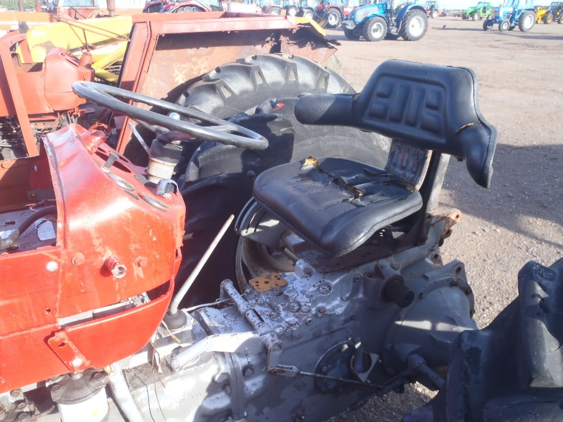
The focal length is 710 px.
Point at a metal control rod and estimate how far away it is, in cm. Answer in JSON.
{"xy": [198, 267], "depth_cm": 163.9}
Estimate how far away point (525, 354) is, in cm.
139.0
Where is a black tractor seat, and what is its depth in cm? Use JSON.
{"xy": [391, 190], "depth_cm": 196.4}
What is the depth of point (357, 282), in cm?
183.2
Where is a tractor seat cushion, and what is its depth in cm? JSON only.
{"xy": [335, 200], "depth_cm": 193.3}
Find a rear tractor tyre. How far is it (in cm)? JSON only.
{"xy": [237, 167], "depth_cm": 217.7}
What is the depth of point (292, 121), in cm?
221.1
